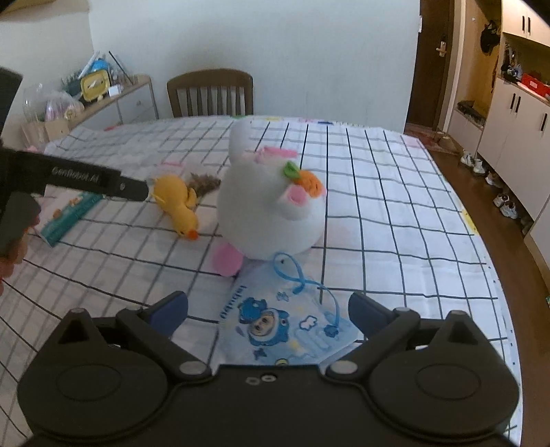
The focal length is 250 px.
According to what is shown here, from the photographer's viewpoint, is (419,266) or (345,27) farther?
(345,27)

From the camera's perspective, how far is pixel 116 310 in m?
0.201

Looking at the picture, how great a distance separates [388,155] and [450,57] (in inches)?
109.68

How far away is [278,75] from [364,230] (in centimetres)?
103.8

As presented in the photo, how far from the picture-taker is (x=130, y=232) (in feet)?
0.903

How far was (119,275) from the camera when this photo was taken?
0.752 feet

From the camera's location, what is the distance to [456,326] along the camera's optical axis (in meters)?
0.069

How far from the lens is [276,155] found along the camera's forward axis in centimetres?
20.4

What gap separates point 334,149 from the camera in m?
0.398

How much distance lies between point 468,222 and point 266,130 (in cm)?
37.9

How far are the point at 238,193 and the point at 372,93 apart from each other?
1.138 metres

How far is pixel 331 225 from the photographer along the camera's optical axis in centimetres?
27.1

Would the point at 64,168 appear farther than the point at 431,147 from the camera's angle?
No

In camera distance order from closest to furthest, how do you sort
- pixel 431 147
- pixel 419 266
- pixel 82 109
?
pixel 419 266
pixel 82 109
pixel 431 147

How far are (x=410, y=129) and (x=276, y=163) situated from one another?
2.791 metres

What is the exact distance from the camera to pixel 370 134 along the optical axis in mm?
444

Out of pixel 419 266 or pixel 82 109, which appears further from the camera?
pixel 82 109

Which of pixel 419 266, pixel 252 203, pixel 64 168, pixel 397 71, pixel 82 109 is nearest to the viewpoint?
pixel 64 168

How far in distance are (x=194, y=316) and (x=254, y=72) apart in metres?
1.145

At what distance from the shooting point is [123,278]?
227 mm

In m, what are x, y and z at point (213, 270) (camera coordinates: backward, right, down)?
(-0.234, -0.052, 0.033)

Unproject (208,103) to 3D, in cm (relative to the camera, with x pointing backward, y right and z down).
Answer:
(-107.6, -29.1, -62.1)

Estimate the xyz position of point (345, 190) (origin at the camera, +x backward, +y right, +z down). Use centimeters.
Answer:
(-31.7, 9.8, -5.7)
